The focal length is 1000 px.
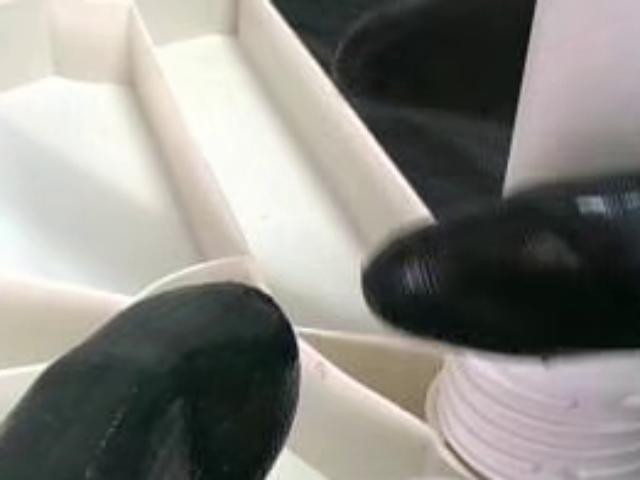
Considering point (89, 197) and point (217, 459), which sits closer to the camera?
point (217, 459)

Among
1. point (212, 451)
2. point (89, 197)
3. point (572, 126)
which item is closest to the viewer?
point (212, 451)

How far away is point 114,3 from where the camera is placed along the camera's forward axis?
0.365 m

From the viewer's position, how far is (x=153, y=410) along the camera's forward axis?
75 millimetres

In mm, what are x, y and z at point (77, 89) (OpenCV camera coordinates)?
(-82, -52, 366)

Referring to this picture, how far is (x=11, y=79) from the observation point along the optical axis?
1.185 feet

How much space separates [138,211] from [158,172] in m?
0.023

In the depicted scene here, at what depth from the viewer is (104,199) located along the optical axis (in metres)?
0.298

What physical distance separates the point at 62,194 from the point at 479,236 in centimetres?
19.7

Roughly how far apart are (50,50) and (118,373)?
311mm

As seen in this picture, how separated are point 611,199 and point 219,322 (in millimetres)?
55

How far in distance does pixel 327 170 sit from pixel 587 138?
0.546 ft

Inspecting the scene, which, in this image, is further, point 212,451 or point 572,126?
point 572,126

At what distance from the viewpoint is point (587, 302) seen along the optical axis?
0.119 m

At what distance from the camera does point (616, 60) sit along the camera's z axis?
137 millimetres

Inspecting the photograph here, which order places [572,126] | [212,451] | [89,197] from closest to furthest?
1. [212,451]
2. [572,126]
3. [89,197]

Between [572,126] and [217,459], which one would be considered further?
[572,126]

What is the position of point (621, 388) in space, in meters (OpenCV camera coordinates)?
(0.051, 0.025, 0.166)

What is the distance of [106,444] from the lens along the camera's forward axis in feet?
0.229

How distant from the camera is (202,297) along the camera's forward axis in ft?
0.302

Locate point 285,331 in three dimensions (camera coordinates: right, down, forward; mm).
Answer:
(-3, 9, 96)

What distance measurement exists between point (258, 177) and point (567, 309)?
19.7cm

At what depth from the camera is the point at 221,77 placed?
0.375 meters
